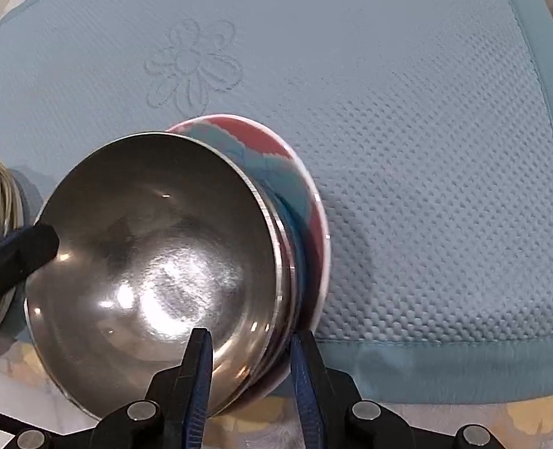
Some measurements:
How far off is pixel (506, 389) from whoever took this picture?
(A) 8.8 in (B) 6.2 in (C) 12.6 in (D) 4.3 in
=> B
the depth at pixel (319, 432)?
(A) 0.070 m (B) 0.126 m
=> A
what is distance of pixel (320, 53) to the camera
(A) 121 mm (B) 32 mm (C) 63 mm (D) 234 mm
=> D
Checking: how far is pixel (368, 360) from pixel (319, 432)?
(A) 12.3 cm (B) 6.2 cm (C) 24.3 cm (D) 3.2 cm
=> A
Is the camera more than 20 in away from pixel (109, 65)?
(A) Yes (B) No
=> B
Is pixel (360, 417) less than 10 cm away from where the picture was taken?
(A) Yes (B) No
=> A
